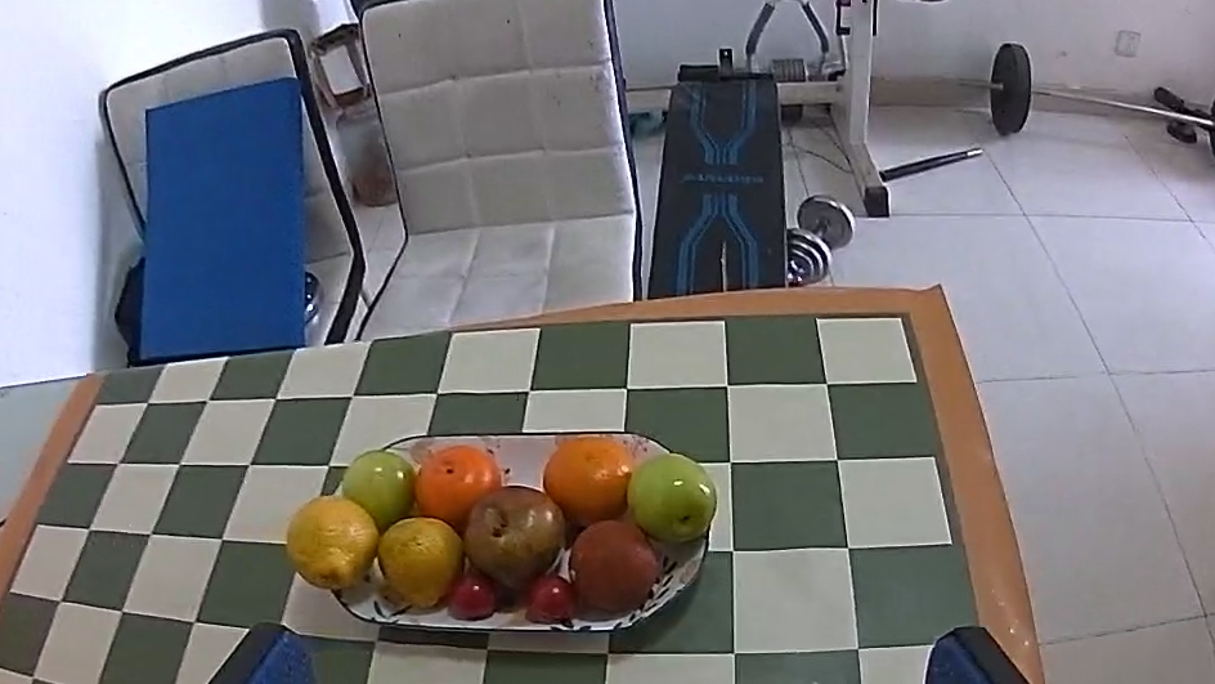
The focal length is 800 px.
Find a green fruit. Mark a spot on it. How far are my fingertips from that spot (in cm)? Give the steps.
Where the fingertips would meet: at (621, 628), depth ≈ 12.9 cm
Green fruit: at (668, 491), depth ≈ 48.9 cm
Ahead = object depth − fingertip depth = 48.9 − 12.9 = 36.0 cm
Right of the fingertips ≈ 3.2 cm
Down from the fingertips ≈ 1.4 cm
Distance = √(ahead² + right² + down²) = √(36.0² + 3.2² + 1.4²) = 36.2 cm
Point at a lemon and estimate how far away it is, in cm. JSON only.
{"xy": [332, 537], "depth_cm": 47.8}
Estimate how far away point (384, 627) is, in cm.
52.0
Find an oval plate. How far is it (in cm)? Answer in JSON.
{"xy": [525, 456], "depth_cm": 58.3}
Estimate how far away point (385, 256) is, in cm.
143.1
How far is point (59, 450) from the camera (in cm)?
67.4
